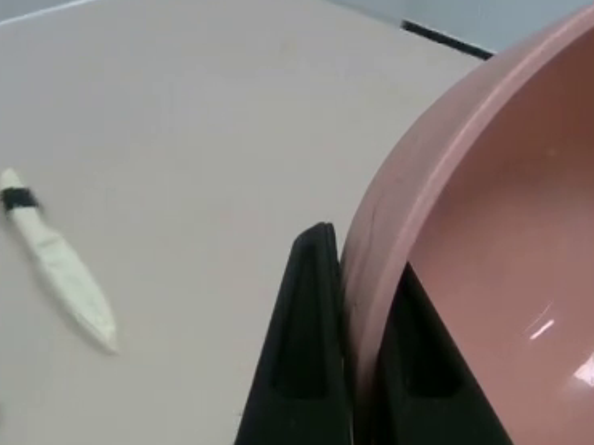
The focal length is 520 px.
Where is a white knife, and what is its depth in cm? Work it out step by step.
Location: (65, 273)
Opposite edges: (42, 274), (74, 251)
Size in the image = √((74 − 42)² + (274 − 251)²) = 39 px
Real size ≈ 2.7 cm
Depth = focal length × real size / size in the image = 520 × 2.7 / 39 = 36.0 cm
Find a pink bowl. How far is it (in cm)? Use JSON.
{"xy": [593, 201], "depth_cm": 14.5}
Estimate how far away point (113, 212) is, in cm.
41.4
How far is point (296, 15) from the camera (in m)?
0.754
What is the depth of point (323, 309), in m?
0.092
